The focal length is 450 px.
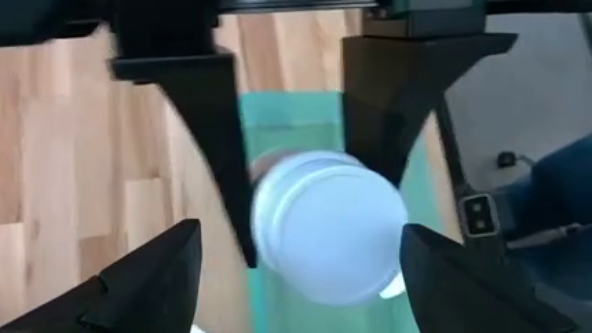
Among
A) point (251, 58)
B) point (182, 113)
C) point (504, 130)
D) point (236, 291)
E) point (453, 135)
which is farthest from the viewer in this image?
point (504, 130)

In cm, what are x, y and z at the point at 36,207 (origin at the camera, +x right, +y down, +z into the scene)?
(-23.4, 3.7, 38.5)

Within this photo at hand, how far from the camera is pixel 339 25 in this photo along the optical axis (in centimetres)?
54.5

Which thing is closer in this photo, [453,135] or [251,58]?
[251,58]

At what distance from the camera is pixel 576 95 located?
1.889 m

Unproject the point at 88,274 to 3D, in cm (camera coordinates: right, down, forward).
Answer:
(-18.5, 9.7, 38.5)

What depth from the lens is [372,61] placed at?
143 millimetres

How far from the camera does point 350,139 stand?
156mm

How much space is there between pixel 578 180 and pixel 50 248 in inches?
41.64

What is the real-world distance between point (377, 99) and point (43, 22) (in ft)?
0.303

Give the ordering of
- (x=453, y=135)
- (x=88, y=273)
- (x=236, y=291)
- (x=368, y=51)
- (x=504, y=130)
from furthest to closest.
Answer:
(x=504, y=130), (x=453, y=135), (x=236, y=291), (x=88, y=273), (x=368, y=51)

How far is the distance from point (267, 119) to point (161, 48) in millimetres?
375

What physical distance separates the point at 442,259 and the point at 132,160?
38.3cm

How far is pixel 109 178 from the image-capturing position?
0.412m

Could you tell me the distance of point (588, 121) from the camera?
6.123 ft

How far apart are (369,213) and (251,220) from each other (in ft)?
0.130

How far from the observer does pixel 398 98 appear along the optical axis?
131mm

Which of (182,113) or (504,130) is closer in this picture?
(182,113)

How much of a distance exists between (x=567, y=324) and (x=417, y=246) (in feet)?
0.129

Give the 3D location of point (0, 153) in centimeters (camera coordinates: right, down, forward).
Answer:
(-26.9, -1.2, 38.6)

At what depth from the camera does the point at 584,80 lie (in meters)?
1.932

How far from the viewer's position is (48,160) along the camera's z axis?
0.398m

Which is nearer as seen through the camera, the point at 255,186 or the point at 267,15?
the point at 255,186
